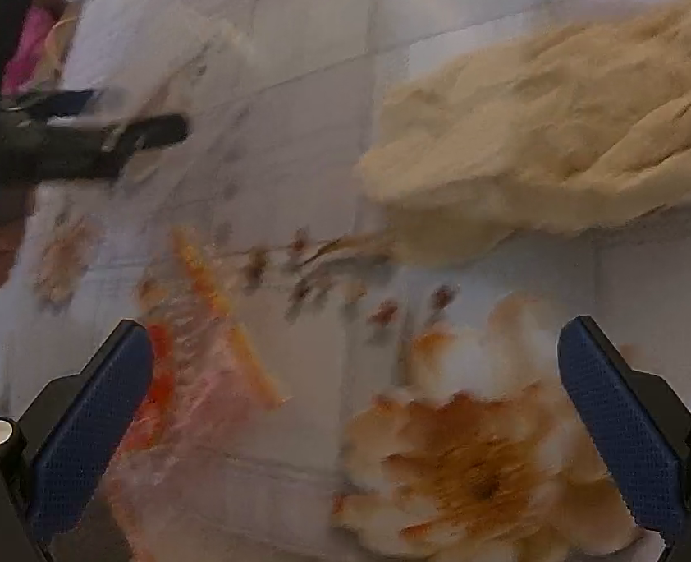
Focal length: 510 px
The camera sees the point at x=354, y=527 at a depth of 148 millimeters.
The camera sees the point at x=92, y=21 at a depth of 430 millimeters.
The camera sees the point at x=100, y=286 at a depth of 262 millimeters.
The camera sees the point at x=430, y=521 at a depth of 136 millimeters.
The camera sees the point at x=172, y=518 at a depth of 189 millimeters.
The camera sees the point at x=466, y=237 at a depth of 155 millimeters.
